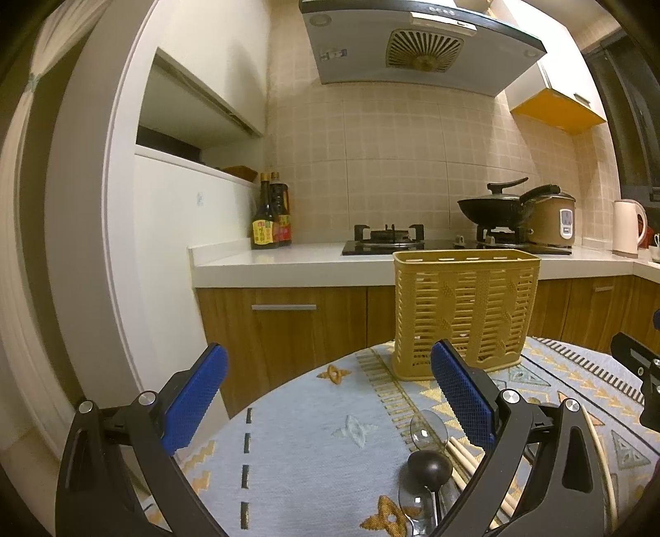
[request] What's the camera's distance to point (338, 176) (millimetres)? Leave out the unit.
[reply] 1043
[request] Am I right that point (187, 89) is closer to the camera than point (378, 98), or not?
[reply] Yes
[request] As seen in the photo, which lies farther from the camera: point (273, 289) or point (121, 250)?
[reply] point (273, 289)
